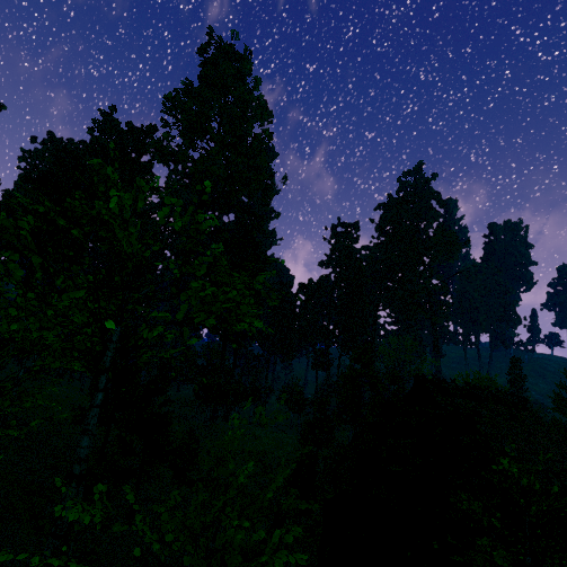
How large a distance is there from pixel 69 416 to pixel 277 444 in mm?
28230

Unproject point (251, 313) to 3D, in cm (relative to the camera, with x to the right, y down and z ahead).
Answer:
(-112, 106, 1267)

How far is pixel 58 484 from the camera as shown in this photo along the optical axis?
4844 mm

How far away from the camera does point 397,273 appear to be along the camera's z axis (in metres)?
63.8

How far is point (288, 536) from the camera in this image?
3.52 m

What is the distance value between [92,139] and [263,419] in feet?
181

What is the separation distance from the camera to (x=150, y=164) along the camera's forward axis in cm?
5188

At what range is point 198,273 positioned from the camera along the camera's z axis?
55.3ft

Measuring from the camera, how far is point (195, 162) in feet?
153

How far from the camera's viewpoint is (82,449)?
40.6ft

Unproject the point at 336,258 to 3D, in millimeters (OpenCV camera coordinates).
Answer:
(9656, -4589, 66087)

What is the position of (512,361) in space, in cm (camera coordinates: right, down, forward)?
(3927, 1331, 6275)

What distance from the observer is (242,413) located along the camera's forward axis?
223 ft

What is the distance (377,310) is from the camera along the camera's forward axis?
2545 inches
